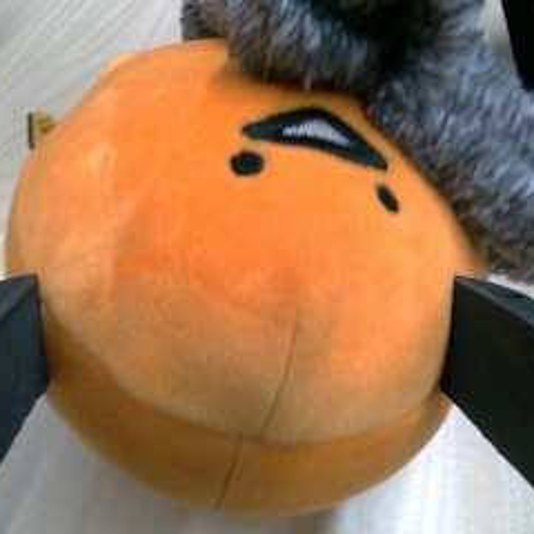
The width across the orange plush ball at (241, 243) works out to 9.0 centimeters.
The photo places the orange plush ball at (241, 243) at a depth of 7.5 centimeters.
